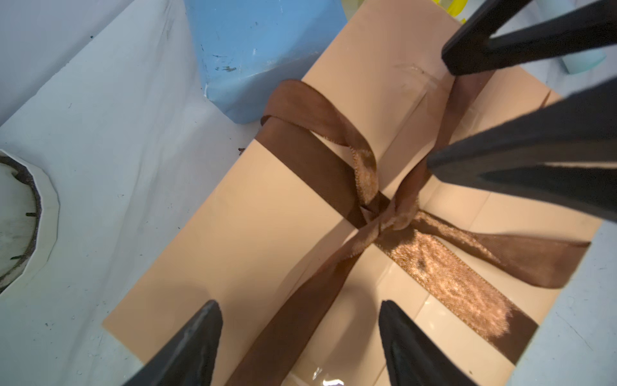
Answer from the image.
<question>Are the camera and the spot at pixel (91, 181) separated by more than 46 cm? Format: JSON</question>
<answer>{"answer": false}</answer>
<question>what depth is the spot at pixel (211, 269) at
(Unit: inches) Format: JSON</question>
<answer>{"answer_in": 4.0}</answer>
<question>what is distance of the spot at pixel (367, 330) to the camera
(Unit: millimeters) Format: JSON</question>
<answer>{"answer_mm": 98}</answer>
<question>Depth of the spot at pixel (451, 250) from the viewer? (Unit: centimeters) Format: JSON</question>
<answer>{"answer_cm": 10.3}</answer>
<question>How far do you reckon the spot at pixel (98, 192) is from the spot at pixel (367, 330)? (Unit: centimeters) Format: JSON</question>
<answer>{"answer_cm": 31.8}</answer>
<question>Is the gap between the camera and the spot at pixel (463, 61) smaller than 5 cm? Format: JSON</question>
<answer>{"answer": false}</answer>
